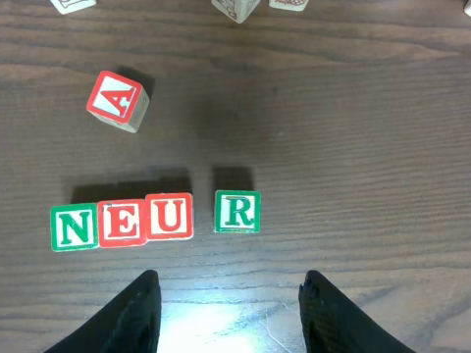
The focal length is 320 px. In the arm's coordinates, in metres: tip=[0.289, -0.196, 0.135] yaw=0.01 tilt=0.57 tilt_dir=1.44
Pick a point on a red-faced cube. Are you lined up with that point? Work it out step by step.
Red-faced cube: at (168, 206)
Going straight down, the gripper lands at: (208, 242)
Error right in the image: about -0.028 m
Error up in the image: about 0.026 m
Image right, in the arm's axes = (cos(yaw), sin(yaw)) = (cos(0.01), sin(0.01)) = (1.000, 0.010)
Image up, in the arm's axes = (-sin(yaw), cos(yaw)) = (-0.010, 1.000)
Move = error right * image right + error up * image up = -0.028 * (1.000, 0.010) + 0.026 * (-0.010, 1.000) = (-0.028, 0.026) m
Goal = tip + move = (0.289, -0.196) + (-0.028, 0.026) = (0.261, -0.170) m
Length of the move = sqrt((-0.028)^2 + 0.026^2) = 0.038 m
Lined up (within 0.02 m)? 0.038 >= 0.02, so no
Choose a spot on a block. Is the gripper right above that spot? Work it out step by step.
Block: at (118, 104)
Going straight down, the gripper lands at: (208, 242)
Error right in the image: about -0.063 m
Error up in the image: about 0.093 m
Image right, in the arm's axes = (cos(yaw), sin(yaw)) = (cos(0.01), sin(0.01)) = (1.000, 0.010)
Image up, in the arm's axes = (-sin(yaw), cos(yaw)) = (-0.010, 1.000)
Move = error right * image right + error up * image up = -0.063 * (1.000, 0.010) + 0.093 * (-0.010, 1.000) = (-0.064, 0.092) m
Goal = tip + move = (0.289, -0.196) + (-0.064, 0.092) = (0.225, -0.104) m
Length of the move = sqrt((-0.064)^2 + 0.092^2) = 0.112 m
Lined up (within 0.02 m)? 0.112 >= 0.02, so no
